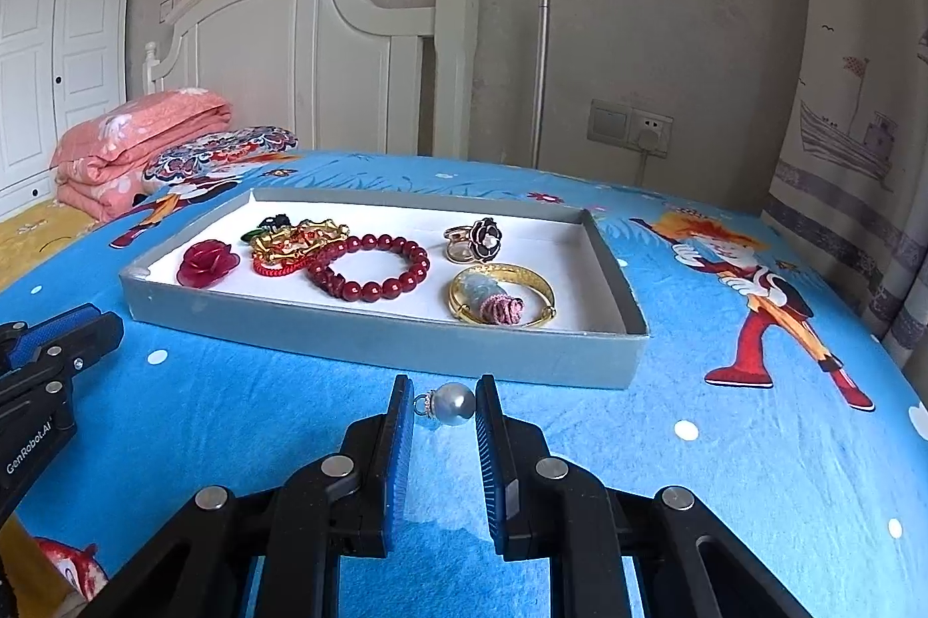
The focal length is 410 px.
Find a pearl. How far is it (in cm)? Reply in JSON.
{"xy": [453, 400], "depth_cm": 12.1}
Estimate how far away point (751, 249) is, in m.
0.368
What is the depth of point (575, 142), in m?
0.808
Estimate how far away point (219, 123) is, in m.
1.119
